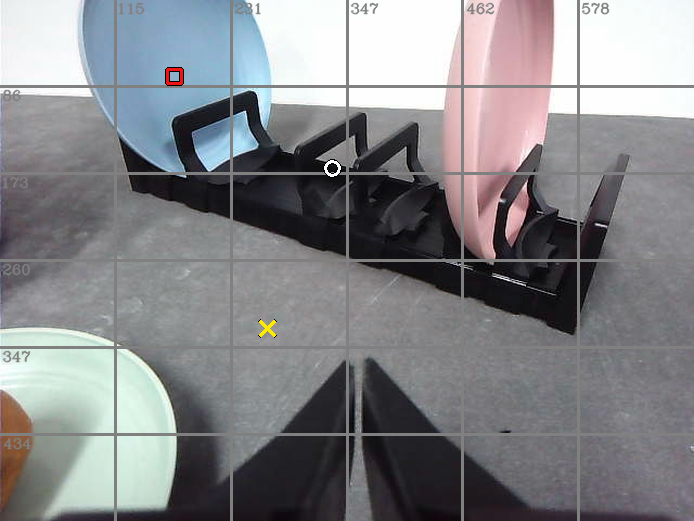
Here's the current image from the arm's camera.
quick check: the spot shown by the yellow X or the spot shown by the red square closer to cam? The spot shown by the yellow X.
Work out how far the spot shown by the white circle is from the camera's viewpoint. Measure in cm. Around 47.6 centimetres.
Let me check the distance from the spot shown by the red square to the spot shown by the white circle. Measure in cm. Around 16.4 centimetres.
